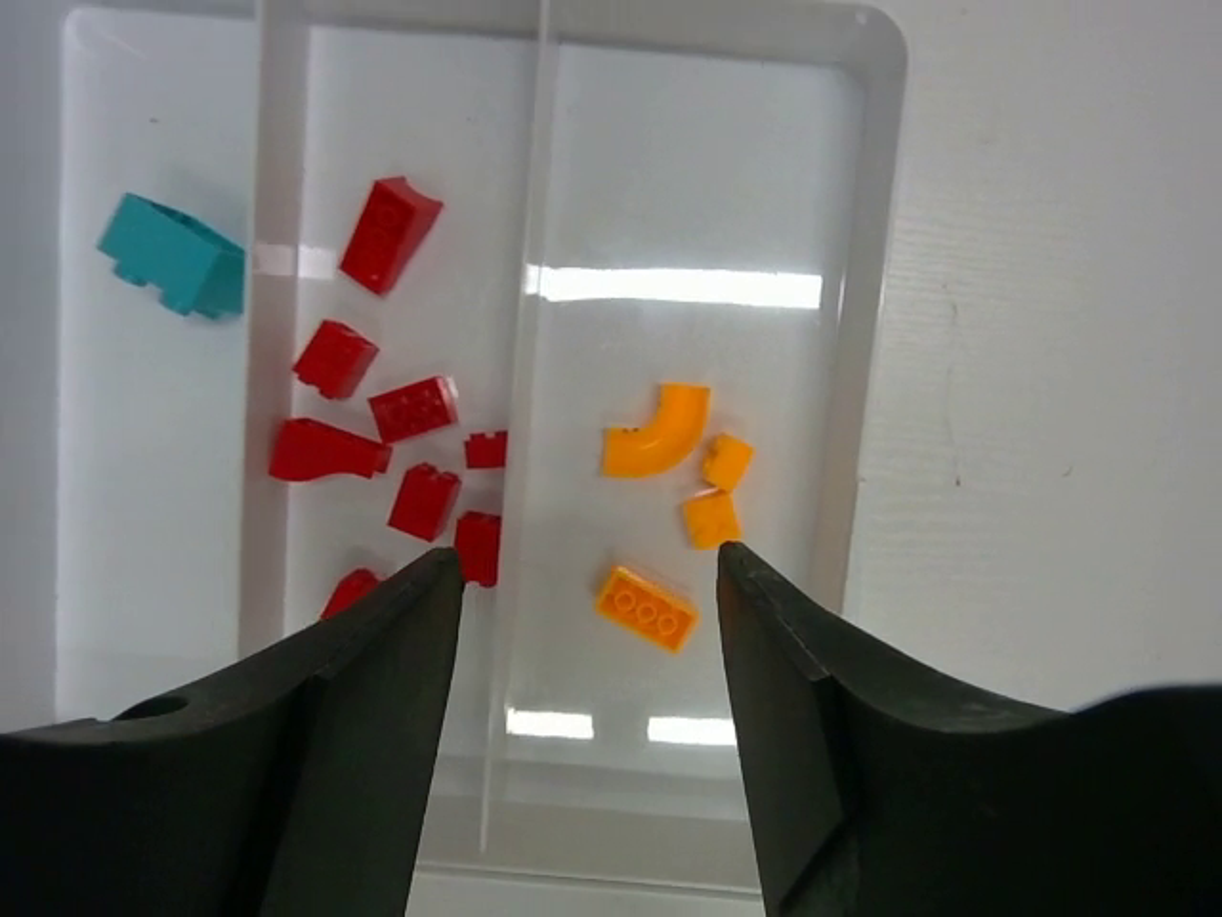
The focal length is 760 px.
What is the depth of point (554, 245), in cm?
24.4
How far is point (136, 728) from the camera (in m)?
0.064
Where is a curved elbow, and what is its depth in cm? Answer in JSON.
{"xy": [653, 430], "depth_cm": 24.6}
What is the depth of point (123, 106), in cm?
24.1
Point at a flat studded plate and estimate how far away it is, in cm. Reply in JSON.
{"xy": [648, 608], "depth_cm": 25.3}
